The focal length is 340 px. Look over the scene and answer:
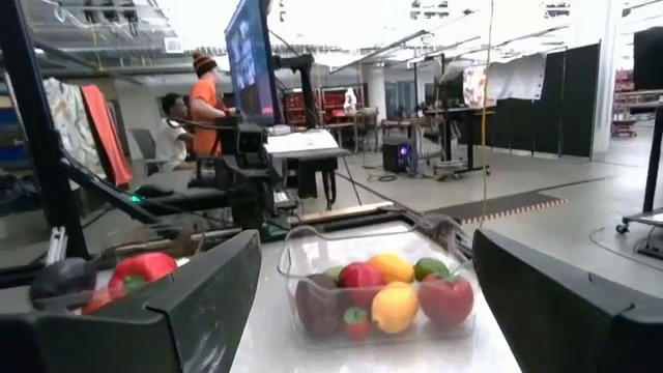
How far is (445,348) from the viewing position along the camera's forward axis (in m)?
0.40

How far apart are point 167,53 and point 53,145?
550.2cm

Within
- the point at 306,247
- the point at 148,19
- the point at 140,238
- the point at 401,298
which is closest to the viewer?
the point at 401,298

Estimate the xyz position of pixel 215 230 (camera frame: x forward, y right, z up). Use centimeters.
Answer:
(82.4, -29.6, -9.9)

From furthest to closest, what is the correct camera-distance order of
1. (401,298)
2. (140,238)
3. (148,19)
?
(148,19)
(140,238)
(401,298)

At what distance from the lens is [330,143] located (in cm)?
128.6

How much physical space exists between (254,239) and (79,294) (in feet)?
1.34

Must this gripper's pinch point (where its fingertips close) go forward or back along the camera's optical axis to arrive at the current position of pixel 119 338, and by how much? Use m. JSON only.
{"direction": "back", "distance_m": 0.062}

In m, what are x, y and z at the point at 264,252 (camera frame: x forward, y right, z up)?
(0.723, -0.155, -0.134)

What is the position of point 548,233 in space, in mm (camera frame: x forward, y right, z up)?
(2649, 1676, -346)

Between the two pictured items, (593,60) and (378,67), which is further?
(378,67)

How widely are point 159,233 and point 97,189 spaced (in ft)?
0.47

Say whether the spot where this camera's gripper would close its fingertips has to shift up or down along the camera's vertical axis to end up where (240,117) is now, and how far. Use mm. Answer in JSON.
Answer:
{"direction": "up", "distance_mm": 157}

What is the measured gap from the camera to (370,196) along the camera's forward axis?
394.5cm

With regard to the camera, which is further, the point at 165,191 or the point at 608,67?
the point at 608,67

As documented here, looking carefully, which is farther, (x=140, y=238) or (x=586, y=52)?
(x=586, y=52)

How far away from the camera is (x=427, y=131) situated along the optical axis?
5.40m

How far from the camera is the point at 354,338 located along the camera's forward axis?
0.41 m

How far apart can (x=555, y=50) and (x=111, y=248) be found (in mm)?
5764

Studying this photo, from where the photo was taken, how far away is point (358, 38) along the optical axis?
553.1 centimetres

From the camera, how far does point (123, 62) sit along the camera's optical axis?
515.2 centimetres

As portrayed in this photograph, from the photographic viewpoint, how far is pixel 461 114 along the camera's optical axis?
4.51 m

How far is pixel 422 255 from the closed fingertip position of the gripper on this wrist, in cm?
56.0

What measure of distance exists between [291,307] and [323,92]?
17.894ft

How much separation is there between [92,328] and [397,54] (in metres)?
6.12

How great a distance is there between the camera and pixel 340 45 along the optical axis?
5492 millimetres

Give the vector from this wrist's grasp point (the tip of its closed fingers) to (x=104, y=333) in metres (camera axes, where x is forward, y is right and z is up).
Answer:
(-0.064, -0.042, -0.001)
